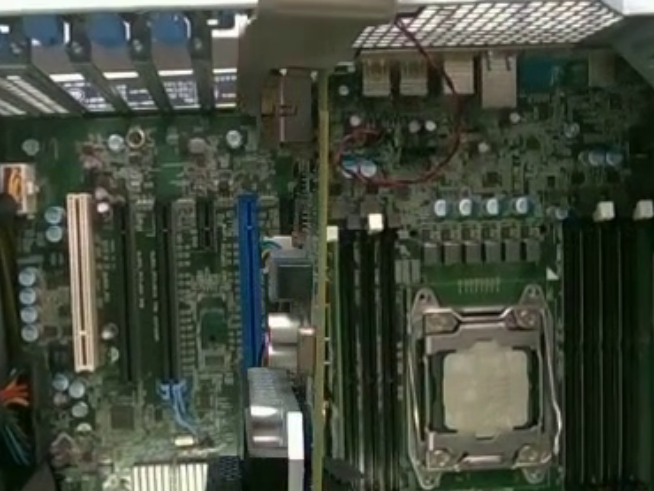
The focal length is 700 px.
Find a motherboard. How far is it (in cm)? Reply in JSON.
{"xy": [488, 244], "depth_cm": 34.7}
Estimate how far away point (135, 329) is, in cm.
34.5
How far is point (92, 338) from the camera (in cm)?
33.5
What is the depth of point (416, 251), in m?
0.35
